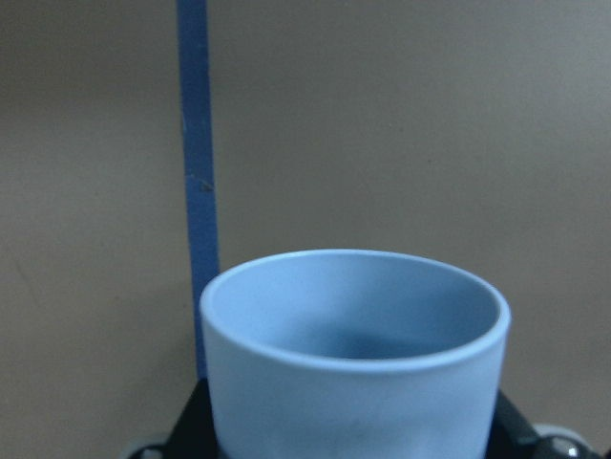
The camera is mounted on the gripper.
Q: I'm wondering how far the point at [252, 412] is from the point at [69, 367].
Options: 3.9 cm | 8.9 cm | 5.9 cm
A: 8.9 cm
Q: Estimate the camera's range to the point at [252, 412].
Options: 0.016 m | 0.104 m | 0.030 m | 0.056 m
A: 0.104 m
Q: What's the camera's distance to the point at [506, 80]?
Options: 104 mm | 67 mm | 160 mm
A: 160 mm
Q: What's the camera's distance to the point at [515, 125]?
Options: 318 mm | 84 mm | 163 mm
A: 163 mm
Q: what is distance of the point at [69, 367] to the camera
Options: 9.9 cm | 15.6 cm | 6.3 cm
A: 15.6 cm
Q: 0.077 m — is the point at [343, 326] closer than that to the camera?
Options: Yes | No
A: No
